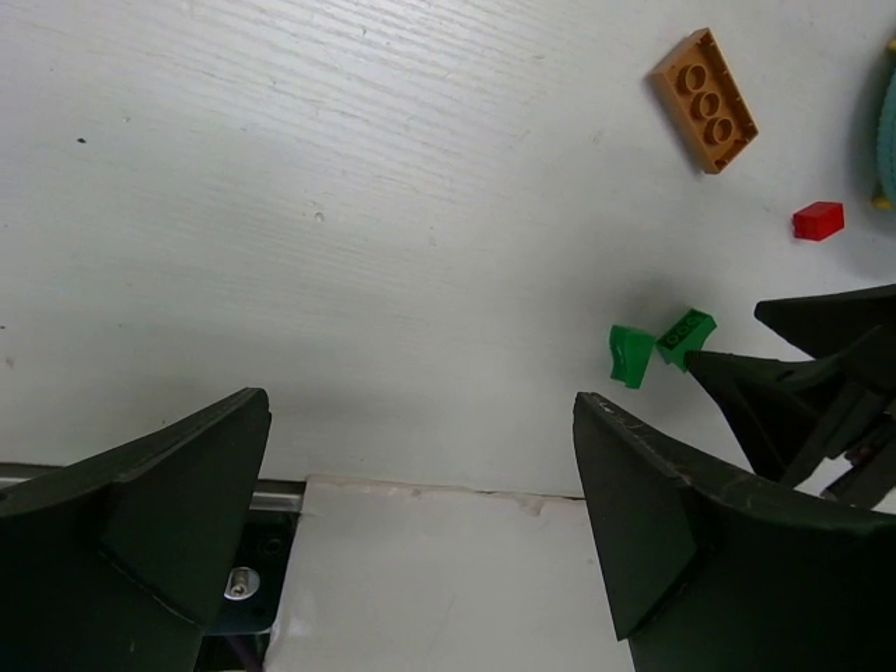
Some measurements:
Question: Gripper stays still; the small red lego at pixel (816,223) moves. Left or right in the image to align?
A) right
B) left
Answer: B) left

Question: To get the small red lego at pixel (816,223) onto the orange lego at pixel (695,84), is the required image direction down or up?
A) down
B) up
Answer: B) up

Question: In this image, should the gripper shift left or right to widen the gap between itself and the orange lego at pixel (695,84)?
A) left
B) right
Answer: A) left

